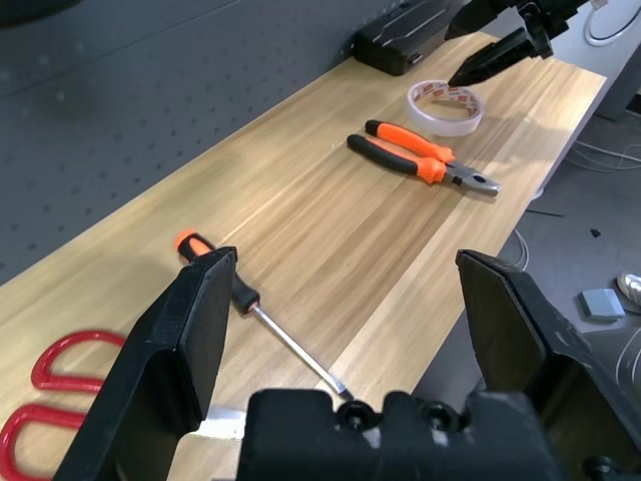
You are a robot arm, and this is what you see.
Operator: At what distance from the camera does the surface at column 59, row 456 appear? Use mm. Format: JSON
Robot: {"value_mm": 233}
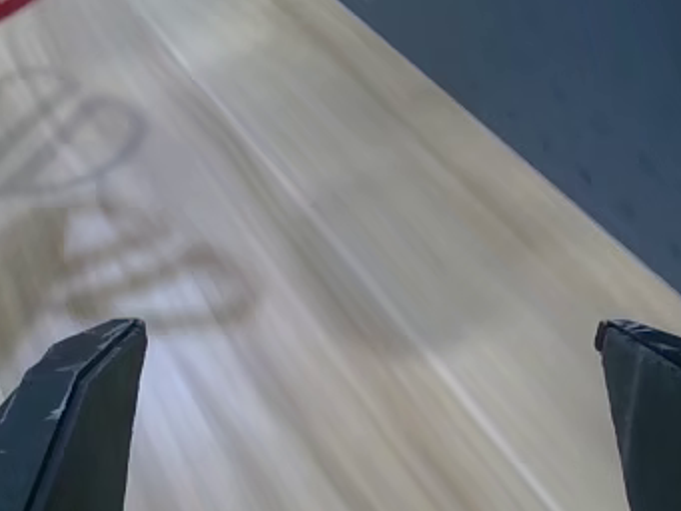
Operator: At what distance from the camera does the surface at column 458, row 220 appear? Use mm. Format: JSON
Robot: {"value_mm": 333}
